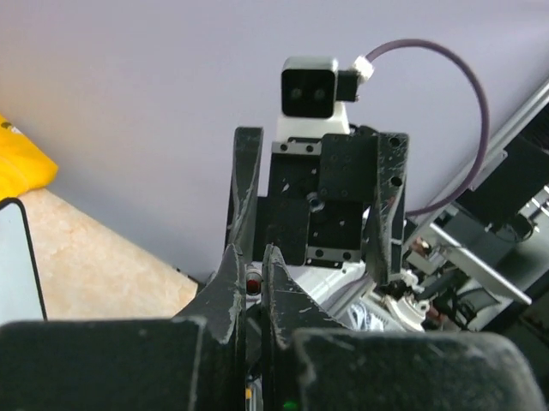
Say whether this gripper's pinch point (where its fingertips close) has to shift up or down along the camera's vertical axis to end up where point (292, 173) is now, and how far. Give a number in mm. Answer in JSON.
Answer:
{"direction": "up", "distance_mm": 45}

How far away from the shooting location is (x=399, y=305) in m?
1.436

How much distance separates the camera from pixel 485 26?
71.9cm

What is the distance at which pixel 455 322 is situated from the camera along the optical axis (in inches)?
163.83

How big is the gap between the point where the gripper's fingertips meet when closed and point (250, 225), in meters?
0.090

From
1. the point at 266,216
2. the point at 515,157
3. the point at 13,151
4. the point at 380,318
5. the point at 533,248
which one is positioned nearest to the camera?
the point at 266,216

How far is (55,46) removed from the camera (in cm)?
69.1

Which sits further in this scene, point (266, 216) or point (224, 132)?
point (224, 132)

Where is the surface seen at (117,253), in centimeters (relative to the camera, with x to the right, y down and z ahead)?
(-30.3, 9.4, 70.1)

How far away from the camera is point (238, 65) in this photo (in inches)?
28.19

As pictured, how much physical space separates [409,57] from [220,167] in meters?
0.435

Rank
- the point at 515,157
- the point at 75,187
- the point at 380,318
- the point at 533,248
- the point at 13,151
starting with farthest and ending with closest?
the point at 533,248 → the point at 380,318 → the point at 515,157 → the point at 75,187 → the point at 13,151

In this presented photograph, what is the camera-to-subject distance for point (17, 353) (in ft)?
0.103

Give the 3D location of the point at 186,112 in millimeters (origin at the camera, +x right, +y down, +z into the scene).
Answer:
(-179, -189, 742)

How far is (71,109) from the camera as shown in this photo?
0.732 meters

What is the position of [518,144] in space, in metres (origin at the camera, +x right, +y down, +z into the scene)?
(0.584, -0.147, 0.912)

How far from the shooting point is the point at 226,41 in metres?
0.701

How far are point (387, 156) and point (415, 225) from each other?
56.8 cm

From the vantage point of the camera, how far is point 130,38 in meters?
0.692

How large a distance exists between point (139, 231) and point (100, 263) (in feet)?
0.600

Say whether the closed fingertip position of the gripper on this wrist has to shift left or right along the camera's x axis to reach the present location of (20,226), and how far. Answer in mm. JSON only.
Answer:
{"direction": "left", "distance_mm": 235}

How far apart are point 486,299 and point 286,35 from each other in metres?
4.376

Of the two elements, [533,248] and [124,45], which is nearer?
[124,45]

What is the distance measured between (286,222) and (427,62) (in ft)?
2.046

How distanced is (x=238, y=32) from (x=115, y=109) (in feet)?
0.951

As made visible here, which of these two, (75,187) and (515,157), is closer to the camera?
(75,187)

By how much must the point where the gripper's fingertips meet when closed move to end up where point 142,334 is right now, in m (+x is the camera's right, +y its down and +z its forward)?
(-0.004, -0.007, -0.116)
